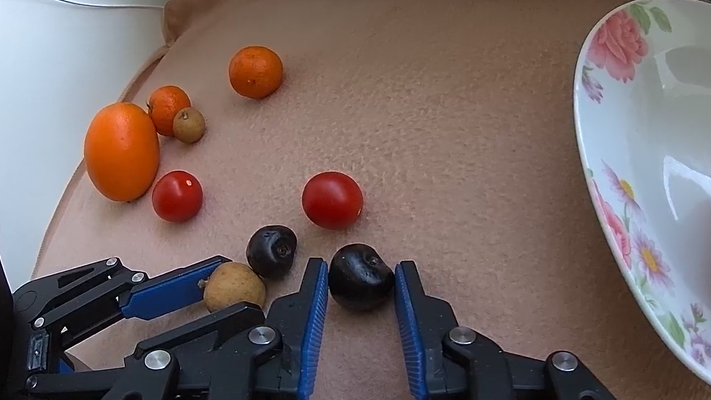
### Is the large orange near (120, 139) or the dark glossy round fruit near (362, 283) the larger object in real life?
large orange

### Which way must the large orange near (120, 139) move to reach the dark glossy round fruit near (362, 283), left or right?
right

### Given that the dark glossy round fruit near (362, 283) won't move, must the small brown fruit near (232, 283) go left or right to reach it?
right

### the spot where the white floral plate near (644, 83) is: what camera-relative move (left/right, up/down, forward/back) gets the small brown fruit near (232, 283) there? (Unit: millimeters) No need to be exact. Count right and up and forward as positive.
[172, 82, -24]

